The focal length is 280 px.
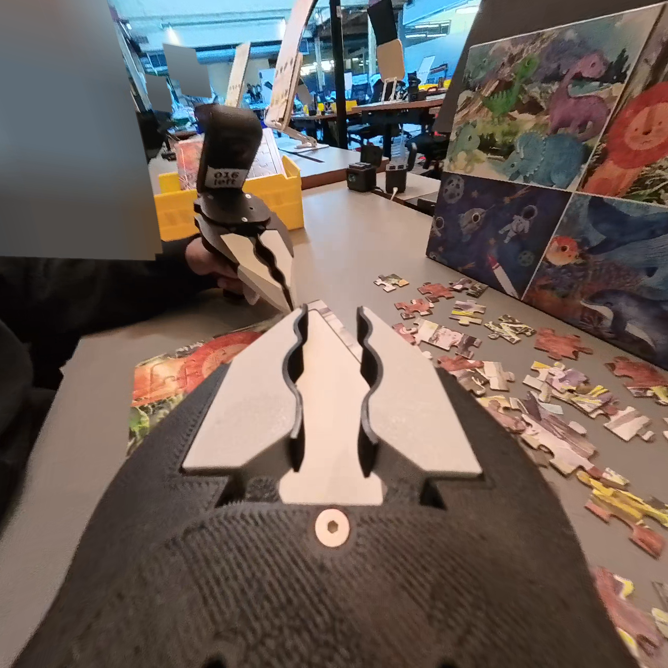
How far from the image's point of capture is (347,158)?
3.143ft

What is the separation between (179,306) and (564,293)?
0.448m

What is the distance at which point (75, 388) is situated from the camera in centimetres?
28.0

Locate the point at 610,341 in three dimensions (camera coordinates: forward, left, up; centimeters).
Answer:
(25.1, -24.8, -0.7)

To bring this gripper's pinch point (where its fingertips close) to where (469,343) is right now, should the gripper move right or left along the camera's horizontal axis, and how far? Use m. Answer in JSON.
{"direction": "right", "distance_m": 0.130}

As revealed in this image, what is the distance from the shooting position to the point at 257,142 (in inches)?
10.02

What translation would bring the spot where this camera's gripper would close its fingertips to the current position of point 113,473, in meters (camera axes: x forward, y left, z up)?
(0.055, 0.163, -0.118)

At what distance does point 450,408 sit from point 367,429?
0.080 feet

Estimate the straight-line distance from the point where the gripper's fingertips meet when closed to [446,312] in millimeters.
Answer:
201

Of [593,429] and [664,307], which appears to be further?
[664,307]

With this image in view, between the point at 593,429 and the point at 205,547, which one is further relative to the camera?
the point at 593,429

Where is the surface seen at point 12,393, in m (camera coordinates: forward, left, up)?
(0.226, 0.259, -0.048)

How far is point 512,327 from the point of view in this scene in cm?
28.0

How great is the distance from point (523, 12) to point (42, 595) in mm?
616

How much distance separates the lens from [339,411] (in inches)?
8.99

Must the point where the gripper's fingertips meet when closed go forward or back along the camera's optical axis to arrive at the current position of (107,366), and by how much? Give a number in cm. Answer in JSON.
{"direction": "forward", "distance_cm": 14.7}

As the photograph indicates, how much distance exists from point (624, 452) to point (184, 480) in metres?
0.256

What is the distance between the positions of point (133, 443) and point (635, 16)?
47.7cm

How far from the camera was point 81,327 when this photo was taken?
335 millimetres

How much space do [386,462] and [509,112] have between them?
353 millimetres

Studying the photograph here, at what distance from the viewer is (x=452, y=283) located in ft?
1.150

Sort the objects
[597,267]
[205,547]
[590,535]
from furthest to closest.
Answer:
[597,267] > [590,535] > [205,547]

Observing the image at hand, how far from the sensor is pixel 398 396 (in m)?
0.082

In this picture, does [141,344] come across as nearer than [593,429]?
No

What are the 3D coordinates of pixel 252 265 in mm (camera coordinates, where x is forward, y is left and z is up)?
(264, 77, 64)

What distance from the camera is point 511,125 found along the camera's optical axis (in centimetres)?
27.2

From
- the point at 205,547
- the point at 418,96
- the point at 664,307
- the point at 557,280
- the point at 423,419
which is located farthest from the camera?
the point at 418,96
